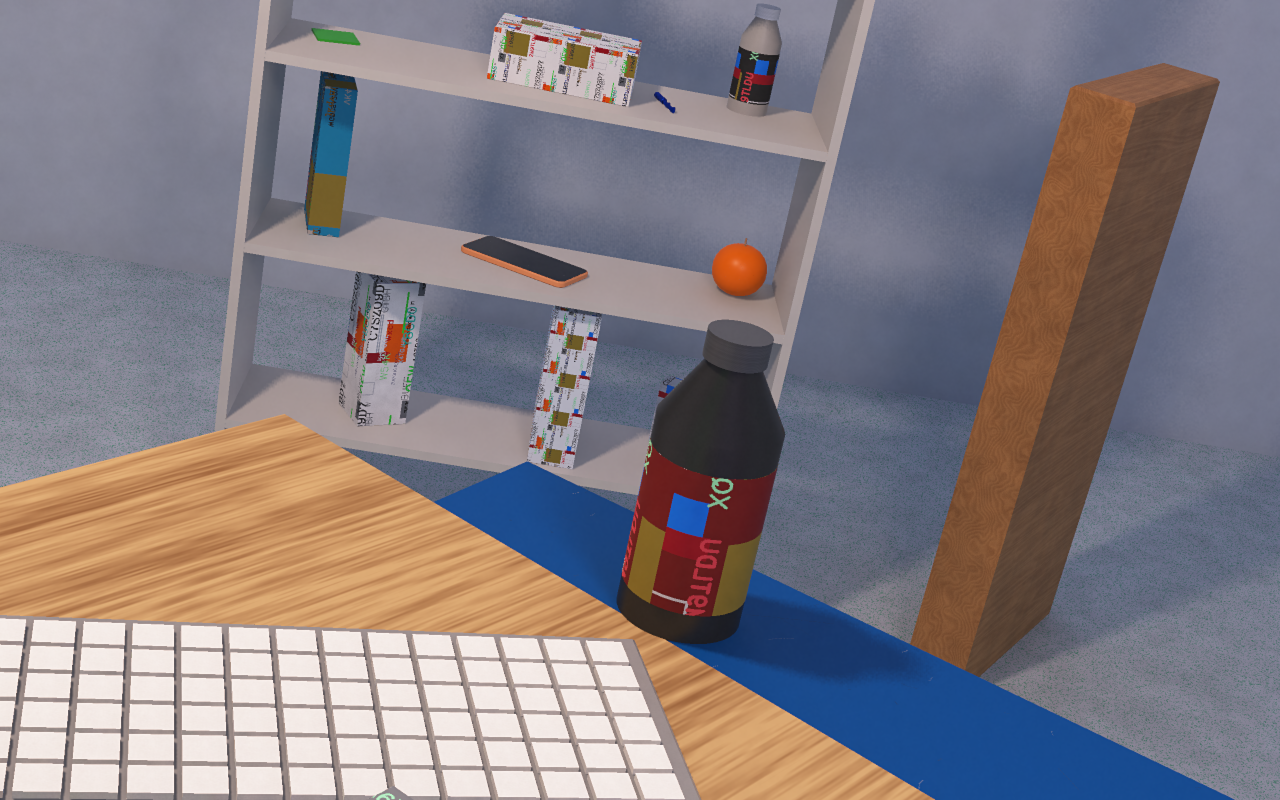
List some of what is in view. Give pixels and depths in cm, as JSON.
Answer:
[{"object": "keyboard", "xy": [325, 714], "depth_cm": 69.0}]

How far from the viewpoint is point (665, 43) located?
3170 millimetres

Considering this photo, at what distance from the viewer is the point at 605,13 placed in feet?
10.326

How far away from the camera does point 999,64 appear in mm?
3196

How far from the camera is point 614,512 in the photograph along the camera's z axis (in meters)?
0.934

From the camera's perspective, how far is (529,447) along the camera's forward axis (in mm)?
2270

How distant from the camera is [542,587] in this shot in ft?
2.779

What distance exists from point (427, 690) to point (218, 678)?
8.2 cm

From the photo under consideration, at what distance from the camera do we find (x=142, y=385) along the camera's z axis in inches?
111.94

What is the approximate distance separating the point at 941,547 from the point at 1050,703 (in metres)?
0.288

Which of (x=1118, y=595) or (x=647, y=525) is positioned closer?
(x=647, y=525)

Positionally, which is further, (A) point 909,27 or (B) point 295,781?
(A) point 909,27

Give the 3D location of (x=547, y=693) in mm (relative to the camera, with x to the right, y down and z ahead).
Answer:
(-38, 120, 733)

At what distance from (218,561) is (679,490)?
0.697 ft

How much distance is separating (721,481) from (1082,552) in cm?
226.4

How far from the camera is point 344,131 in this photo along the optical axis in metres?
2.159

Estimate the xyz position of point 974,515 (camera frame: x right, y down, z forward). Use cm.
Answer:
(43.9, 15.2, 234.7)

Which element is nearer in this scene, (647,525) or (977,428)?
(647,525)
